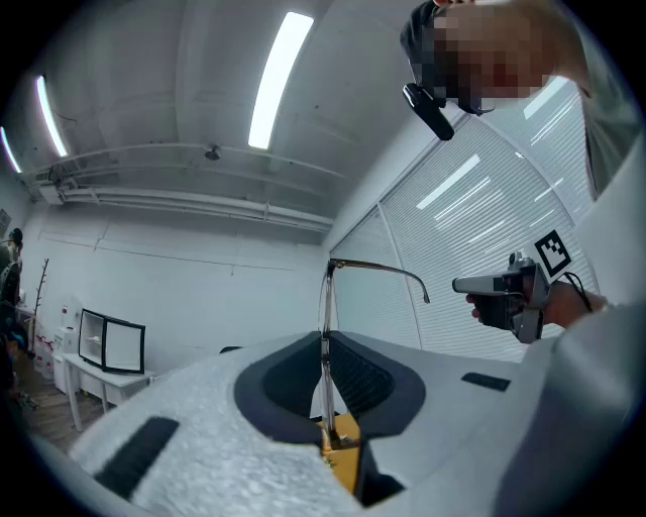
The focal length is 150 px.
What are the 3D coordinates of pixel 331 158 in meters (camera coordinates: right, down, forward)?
(0.129, -1.610, 2.194)

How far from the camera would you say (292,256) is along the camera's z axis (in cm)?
230.4

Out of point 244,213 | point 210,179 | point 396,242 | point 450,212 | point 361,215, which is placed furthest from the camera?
point 210,179

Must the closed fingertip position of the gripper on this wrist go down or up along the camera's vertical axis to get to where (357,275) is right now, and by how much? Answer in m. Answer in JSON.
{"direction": "down", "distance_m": 0.138}

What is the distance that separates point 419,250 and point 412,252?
6.1 cm

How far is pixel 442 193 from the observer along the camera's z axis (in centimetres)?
86.5

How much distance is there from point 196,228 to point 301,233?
5.461ft

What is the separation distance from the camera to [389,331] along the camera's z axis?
115.0cm

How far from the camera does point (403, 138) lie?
1.170 m

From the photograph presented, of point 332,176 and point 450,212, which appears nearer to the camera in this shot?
point 450,212

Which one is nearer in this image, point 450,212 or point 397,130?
point 450,212

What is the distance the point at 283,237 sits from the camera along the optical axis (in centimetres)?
240.8

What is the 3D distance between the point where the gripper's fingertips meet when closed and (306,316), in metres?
2.006

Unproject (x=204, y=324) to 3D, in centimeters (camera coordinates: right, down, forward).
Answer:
(-138.5, 77.9, 142.0)

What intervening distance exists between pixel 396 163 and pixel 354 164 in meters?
0.808

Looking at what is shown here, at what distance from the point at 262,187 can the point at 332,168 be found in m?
1.230

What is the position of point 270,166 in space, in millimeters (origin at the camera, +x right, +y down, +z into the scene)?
(-819, -1406, 2054)

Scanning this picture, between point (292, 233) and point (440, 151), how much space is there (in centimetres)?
222.4

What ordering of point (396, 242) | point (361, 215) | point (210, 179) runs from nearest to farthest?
1. point (396, 242)
2. point (361, 215)
3. point (210, 179)

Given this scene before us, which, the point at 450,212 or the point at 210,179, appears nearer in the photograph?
the point at 450,212

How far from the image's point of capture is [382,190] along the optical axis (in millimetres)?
1416

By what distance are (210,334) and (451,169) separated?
8.982ft

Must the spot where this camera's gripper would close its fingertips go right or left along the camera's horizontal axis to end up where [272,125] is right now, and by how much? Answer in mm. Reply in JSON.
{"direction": "left", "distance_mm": 461}

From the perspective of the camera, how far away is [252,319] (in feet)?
5.536

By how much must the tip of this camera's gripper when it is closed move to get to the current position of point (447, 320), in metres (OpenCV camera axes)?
(0.768, 0.341, 0.647)

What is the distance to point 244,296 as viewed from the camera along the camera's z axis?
5.811 ft

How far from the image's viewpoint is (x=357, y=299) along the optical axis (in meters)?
1.584
